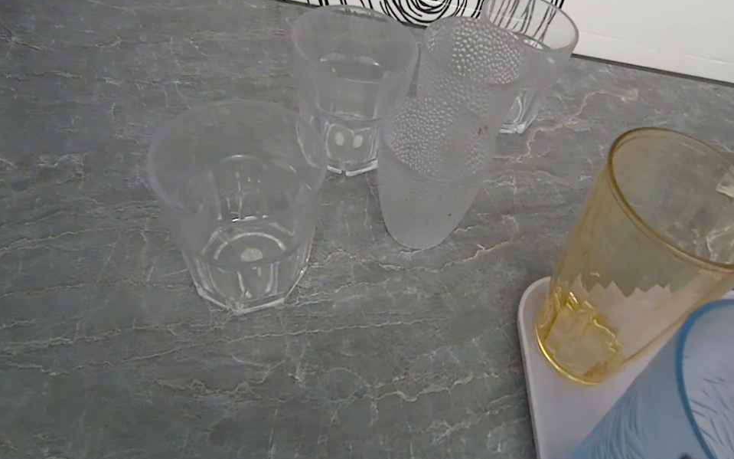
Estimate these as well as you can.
(1) Looking from the camera, how much further away is the spot at pixel column 504, row 406 than the spot at pixel column 709, row 388?
A) 5.4 cm B) 12.5 cm C) 18.9 cm D) 8.2 cm
Solution: D)
(2) Along the viewing direction, how far away is the spot at pixel column 148, row 386?
A) 29.7 cm B) 64.3 cm
Solution: A)
(3) Looking at this photo, what's the depth of the spot at pixel column 191, row 107?
A) 22.7 cm B) 41.3 cm
Solution: B)
(4) Can you estimate how far the spot at pixel column 709, row 388 is from the spot at pixel column 5, row 282?
A) 76.2 cm B) 325.2 cm C) 157.4 cm D) 36.9 cm
Solution: D)
(5) The spot at pixel column 5, row 282: more than 40 cm from the lens or not?
A) Yes B) No
Solution: B)
(6) what depth is the spot at pixel column 683, row 282 at
A) 20.4 cm B) 82.5 cm C) 10.1 cm D) 41.0 cm
Solution: A)
(7) is the spot at pixel column 723, row 344 closer than 10 cm to the camera
A) Yes B) No
Solution: B)
(8) How far is it from the spot at pixel column 148, row 386 over to the spot at pixel column 504, row 406?
A) 3.2 cm B) 10.5 cm C) 5.8 cm D) 19.2 cm
Solution: D)
